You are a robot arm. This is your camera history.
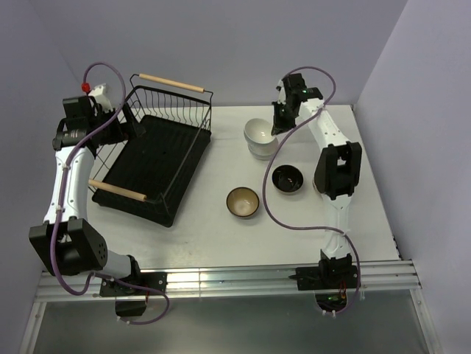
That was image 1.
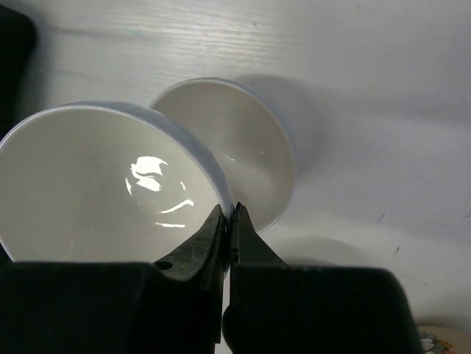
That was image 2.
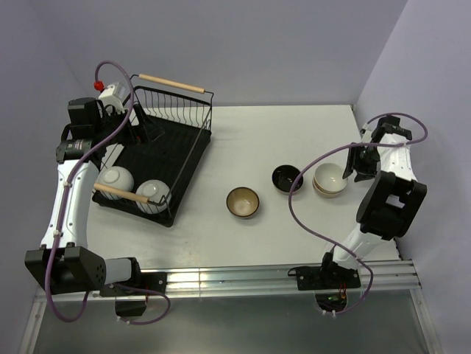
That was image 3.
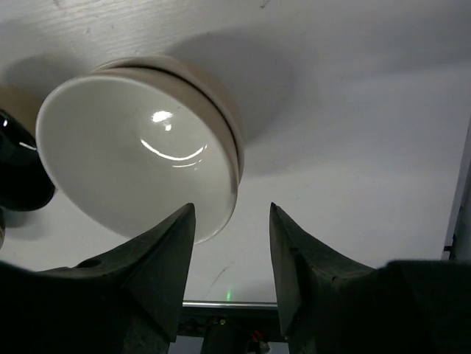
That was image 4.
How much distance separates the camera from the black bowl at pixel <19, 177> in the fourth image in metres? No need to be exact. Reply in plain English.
About 0.26 metres.
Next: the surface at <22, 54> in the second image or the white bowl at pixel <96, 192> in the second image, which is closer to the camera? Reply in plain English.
Should be the white bowl at pixel <96, 192> in the second image.
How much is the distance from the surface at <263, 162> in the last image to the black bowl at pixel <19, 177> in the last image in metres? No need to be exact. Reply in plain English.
It comes to 0.22 metres.
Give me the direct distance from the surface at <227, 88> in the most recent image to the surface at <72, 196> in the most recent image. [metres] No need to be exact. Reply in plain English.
It's about 0.13 metres.
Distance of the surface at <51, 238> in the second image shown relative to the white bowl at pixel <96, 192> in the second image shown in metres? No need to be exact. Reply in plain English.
Close to 0.03 metres.
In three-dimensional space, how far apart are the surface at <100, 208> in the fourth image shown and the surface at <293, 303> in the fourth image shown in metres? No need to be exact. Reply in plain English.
0.16 metres or so.
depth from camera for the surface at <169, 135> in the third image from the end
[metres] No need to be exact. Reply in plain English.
Depth: 0.12 metres.
